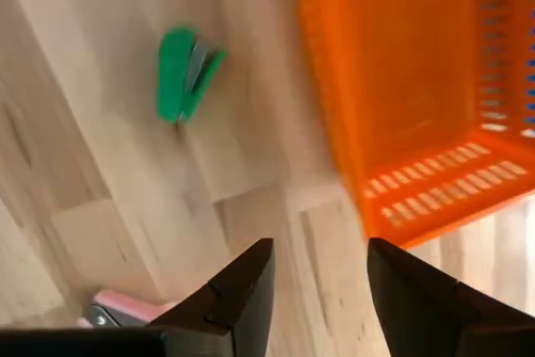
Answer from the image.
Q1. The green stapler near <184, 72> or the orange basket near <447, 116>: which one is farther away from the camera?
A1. The orange basket is further away.

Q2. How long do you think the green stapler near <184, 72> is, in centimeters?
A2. It comes to about 3.6cm.

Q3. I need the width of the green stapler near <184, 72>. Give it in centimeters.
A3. 2.1cm

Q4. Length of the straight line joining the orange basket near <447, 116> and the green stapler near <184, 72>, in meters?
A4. They're about 0.144m apart.

